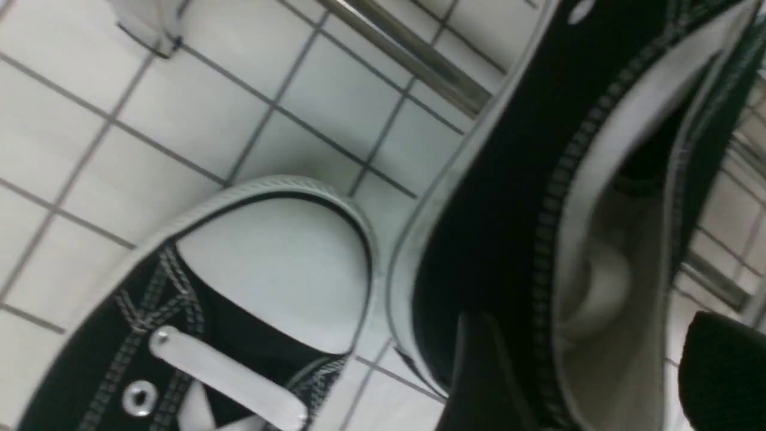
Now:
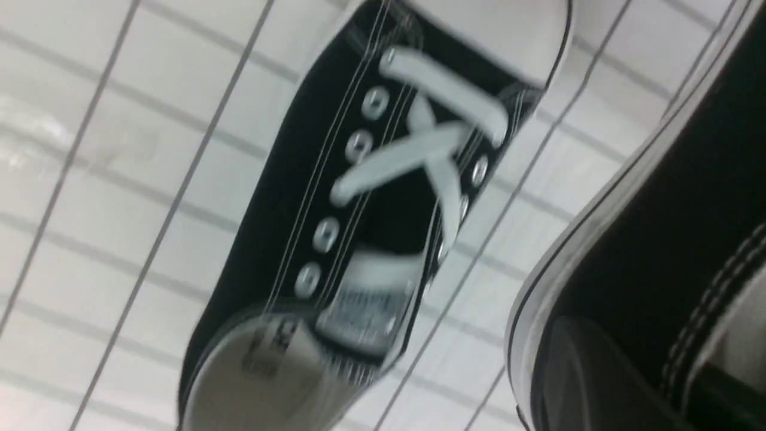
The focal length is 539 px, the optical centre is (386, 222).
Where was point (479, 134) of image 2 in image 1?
[270, 428]
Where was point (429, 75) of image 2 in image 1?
[208, 365]
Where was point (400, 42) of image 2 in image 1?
[176, 323]
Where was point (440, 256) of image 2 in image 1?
out of view
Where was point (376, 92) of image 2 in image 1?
[140, 386]
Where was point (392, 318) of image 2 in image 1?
out of view
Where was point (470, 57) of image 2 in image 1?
[260, 338]
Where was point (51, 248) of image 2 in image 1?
out of view
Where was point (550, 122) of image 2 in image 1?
[368, 364]
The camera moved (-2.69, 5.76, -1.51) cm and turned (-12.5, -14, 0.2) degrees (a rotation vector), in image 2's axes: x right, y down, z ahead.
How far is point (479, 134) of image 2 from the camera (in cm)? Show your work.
In image 1: (270, 428)
Lens distortion: small
With the camera's turn undone = (270, 428) rotated by (12.5, 14, -0.2) degrees = (407, 299)
Shift in y = 299 - 134 = 165 px
Pixels from centre = 299 - 222 = 77 px
Depth = (focal length * move down - pixels from centre * move ahead) / shift = (539 * 5.76 - 77 * (-1.51)) / 165 = (3104.64 - (-116.27)) / 165 = 3220.91 / 165 = 19.5 cm
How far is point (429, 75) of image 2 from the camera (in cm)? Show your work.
In image 1: (208, 365)
Lens distortion: small
With the camera's turn undone = (208, 365) rotated by (12.5, 14, -0.2) degrees = (350, 240)
Shift in y = 240 - 75 = 165 px
Pixels from centre = 240 - 222 = 18 px
Depth = (focal length * move down - pixels from centre * move ahead) / shift = (539 * 5.76 - 18 * (-1.51)) / 165 = (3104.64 - (-27.18)) / 165 = 3131.82 / 165 = 19.0 cm
